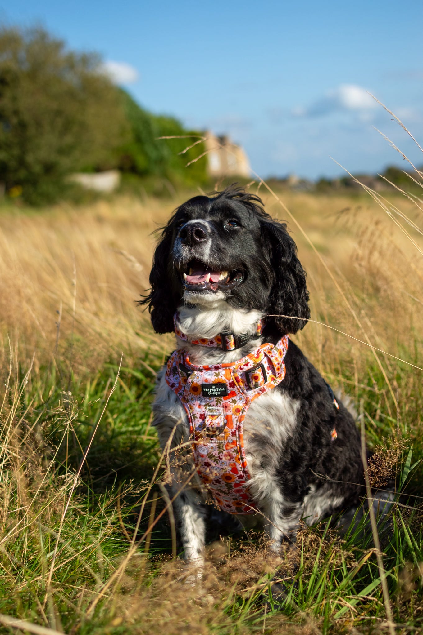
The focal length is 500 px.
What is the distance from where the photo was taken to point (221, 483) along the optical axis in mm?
2467

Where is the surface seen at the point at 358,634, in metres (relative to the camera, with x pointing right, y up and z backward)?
(0.53, -1.15, -1.79)

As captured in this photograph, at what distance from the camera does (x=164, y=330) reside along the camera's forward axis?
9.70 ft

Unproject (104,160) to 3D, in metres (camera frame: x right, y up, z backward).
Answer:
(-5.77, 8.47, -26.67)

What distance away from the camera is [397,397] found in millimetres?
3242

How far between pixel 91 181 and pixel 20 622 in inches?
1045

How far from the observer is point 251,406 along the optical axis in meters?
2.38

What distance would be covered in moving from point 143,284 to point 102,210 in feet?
29.9

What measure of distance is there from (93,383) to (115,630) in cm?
222

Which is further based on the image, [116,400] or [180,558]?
[116,400]

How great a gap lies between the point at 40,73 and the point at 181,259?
890 inches

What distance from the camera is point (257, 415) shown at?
93.7 inches

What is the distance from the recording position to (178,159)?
109 ft

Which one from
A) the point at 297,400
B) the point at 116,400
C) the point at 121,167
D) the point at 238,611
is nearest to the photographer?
the point at 238,611

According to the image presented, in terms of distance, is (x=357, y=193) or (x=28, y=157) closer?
(x=28, y=157)

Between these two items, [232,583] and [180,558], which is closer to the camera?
[232,583]

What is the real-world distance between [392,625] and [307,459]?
89cm

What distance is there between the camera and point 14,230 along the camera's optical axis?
9109 millimetres

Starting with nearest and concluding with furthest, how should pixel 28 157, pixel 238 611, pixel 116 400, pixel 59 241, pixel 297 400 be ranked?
pixel 238 611
pixel 297 400
pixel 116 400
pixel 59 241
pixel 28 157

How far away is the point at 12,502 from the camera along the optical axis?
2281 mm

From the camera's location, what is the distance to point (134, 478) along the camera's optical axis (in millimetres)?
3062

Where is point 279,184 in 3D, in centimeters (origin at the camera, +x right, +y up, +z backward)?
(563, 1095, -4078)

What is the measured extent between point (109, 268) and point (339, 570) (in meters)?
4.95
